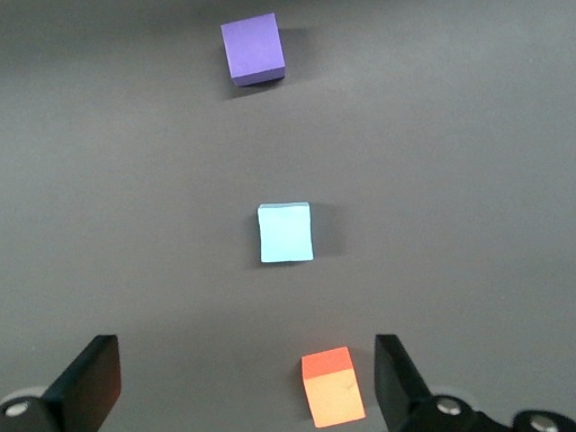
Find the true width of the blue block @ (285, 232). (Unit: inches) 2.3
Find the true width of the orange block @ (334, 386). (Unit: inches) 2.5
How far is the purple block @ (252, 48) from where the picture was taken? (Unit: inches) 19.0
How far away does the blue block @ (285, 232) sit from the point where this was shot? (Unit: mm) 498
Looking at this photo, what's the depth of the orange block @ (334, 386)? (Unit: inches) 19.9
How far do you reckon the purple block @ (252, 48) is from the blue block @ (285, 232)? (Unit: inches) 8.2
